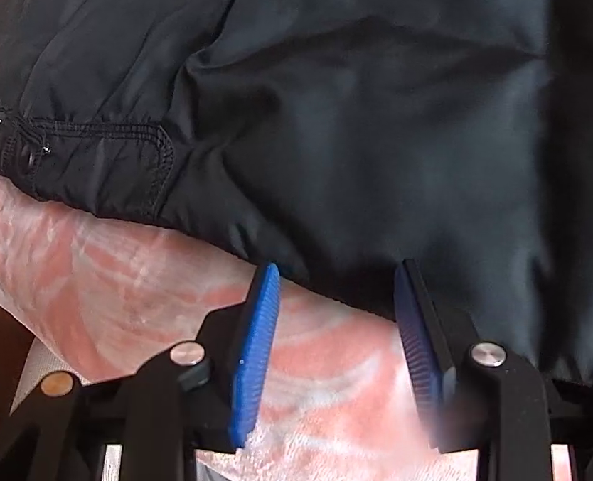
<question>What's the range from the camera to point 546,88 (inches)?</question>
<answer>5</answer>
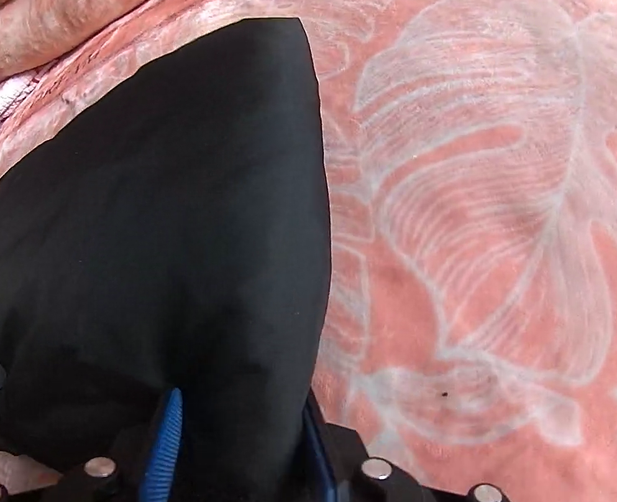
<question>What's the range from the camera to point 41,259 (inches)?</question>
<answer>6</answer>
